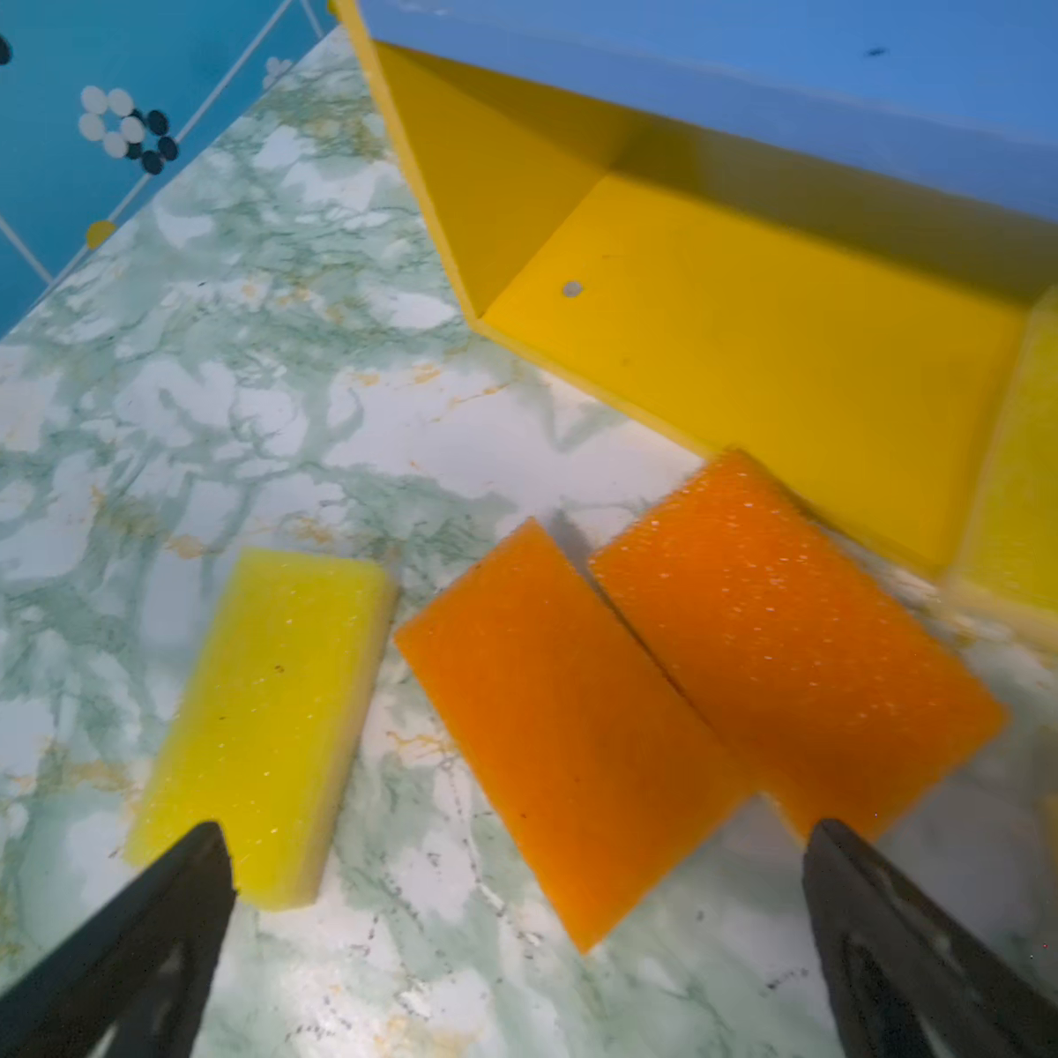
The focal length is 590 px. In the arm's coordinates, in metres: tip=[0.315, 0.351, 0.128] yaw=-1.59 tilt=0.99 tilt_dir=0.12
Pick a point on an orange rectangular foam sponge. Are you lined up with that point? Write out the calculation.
Orange rectangular foam sponge: at (606, 773)
Spot straight below the gripper: (566, 866)
Gap right in the picture ~ 0.015 m
Gap up in the picture ~ 0.024 m
Picture right, in the arm's axes = (cos(yaw), sin(yaw)) = (cos(-1.59), sin(-1.59)) = (-0.019, -1.000)
Picture up, in the arm's axes = (-sin(yaw), cos(yaw)) = (1.000, -0.019)
Move = gap right * picture right + gap up * picture up = 0.015 * (-0.019, -1.000) + 0.024 * (1.000, -0.019) = (0.024, -0.015) m
Target = tip + move = (0.315, 0.351) + (0.024, -0.015) = (0.339, 0.336) m
Distance to move = sqrt(0.024**2 + (-0.015)**2) = 0.028 m
Lined up (within 0.02 m)? 0.028 >= 0.02, so no
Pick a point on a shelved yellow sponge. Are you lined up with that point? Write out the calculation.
Shelved yellow sponge: at (259, 747)
Spot straight below the gripper: (566, 866)
Gap right in the picture ~ -0.111 m
Gap up in the picture ~ 0.036 m
Picture right, in the arm's axes = (cos(yaw), sin(yaw)) = (cos(-1.59), sin(-1.59)) = (-0.019, -1.000)
Picture up, in the arm's axes = (-sin(yaw), cos(yaw)) = (1.000, -0.019)
Move = gap right * picture right + gap up * picture up = -0.111 * (-0.019, -1.000) + 0.036 * (1.000, -0.019) = (0.038, 0.110) m
Target = tip + move = (0.315, 0.351) + (0.038, 0.110) = (0.353, 0.461) m
Distance to move = sqrt(0.038**2 + 0.110**2) = 0.116 m
Lined up (within 0.02 m)? 0.116 >= 0.02, so no
